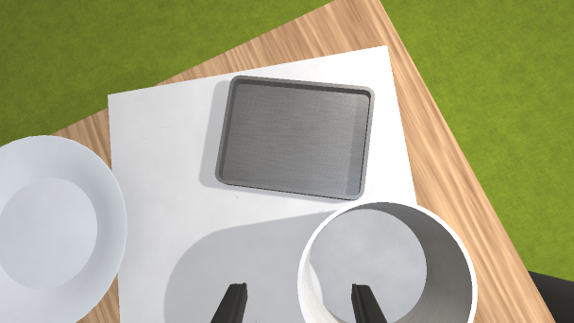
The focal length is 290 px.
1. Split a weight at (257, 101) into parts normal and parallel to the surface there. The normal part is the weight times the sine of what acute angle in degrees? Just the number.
90
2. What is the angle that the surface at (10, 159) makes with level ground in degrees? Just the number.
20
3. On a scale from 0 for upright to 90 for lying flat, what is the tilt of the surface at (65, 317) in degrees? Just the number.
70
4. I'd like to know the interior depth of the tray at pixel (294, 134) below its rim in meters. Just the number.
0.013
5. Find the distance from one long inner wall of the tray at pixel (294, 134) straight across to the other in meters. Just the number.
0.125
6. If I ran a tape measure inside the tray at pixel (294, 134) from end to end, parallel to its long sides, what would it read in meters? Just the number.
0.165
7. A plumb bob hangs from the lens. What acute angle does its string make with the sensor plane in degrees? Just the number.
76
